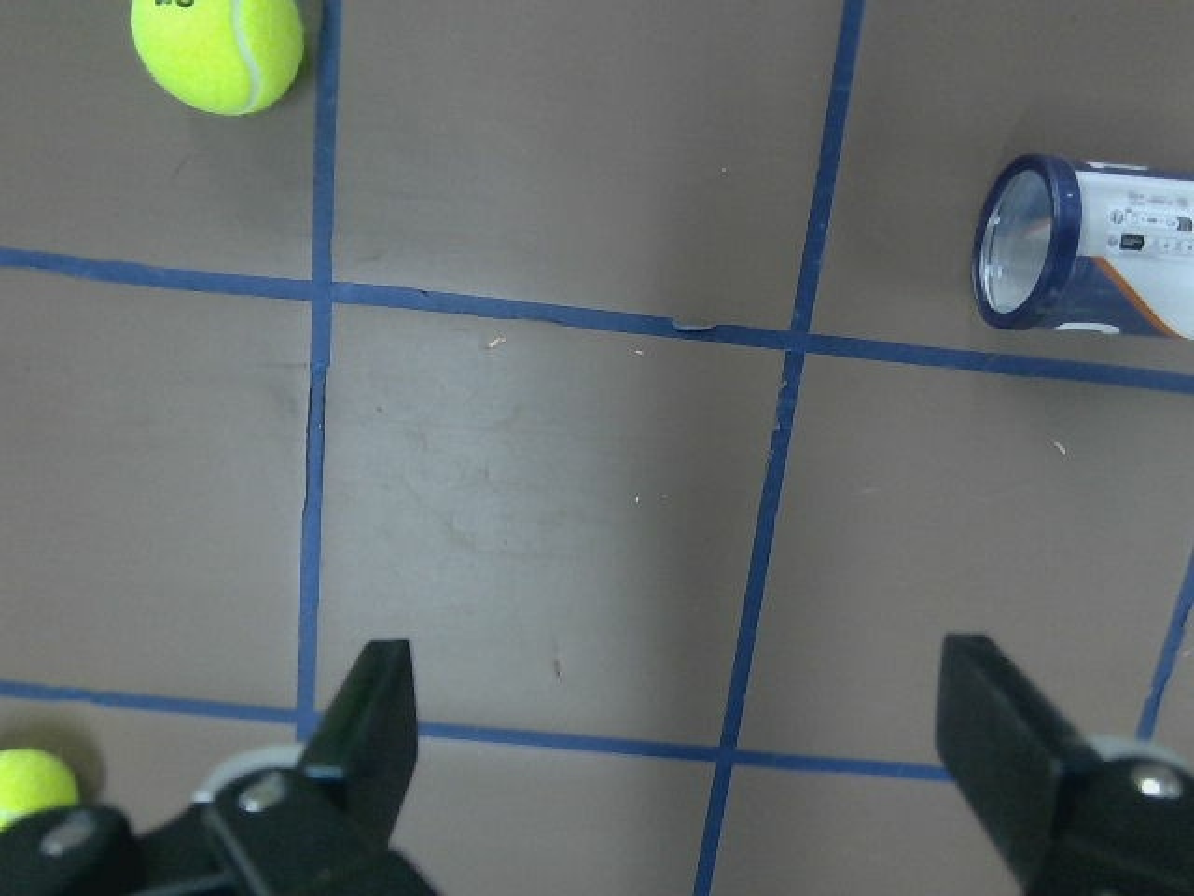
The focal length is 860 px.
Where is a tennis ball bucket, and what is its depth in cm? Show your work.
Pixel: (1084, 243)
Edge pixels: (1081, 328), (1091, 162)
Span in the image = √((1091 - 1081)² + (328 - 162)²) = 166 px
Real span ≈ 7.1 cm
Depth = focal length × real span / span in the image = 860 × 7.1 / 166 = 36.8 cm
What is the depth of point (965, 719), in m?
0.131
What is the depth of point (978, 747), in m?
0.127
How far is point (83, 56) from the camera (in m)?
0.360
